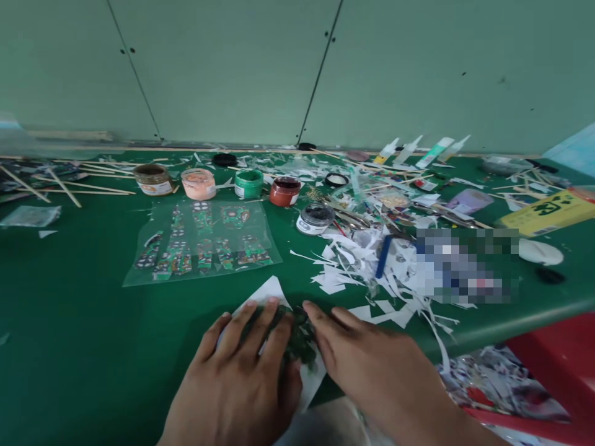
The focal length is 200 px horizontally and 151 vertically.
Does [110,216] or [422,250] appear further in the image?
[422,250]

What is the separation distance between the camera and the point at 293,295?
260mm

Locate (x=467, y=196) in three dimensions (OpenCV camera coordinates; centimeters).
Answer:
(34.4, -7.1, 46.5)

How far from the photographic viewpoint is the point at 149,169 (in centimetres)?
31.6

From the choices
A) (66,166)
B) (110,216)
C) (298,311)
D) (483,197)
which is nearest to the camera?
(298,311)

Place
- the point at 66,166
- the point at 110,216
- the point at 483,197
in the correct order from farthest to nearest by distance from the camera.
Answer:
the point at 483,197, the point at 66,166, the point at 110,216

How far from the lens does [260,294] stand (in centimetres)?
24.7

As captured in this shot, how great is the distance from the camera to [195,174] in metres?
0.352

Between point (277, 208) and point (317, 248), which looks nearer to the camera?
point (317, 248)

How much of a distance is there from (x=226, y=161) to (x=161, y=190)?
0.612 ft

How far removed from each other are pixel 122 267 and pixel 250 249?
0.166m

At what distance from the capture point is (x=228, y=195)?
37.7 centimetres

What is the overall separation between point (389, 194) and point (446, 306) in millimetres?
308

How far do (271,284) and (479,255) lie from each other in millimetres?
391

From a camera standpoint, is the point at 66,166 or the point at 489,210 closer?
the point at 66,166

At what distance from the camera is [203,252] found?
0.893 feet

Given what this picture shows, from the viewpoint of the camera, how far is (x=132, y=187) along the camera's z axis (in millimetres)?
332

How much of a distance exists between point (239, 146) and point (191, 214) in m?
0.371

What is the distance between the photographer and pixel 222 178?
41.4 centimetres

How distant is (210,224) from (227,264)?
0.102 m

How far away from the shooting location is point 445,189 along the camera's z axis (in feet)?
1.932

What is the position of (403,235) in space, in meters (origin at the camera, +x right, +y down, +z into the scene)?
(0.190, 0.030, 0.394)

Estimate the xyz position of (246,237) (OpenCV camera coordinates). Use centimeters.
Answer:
(-8.2, 3.1, 31.2)
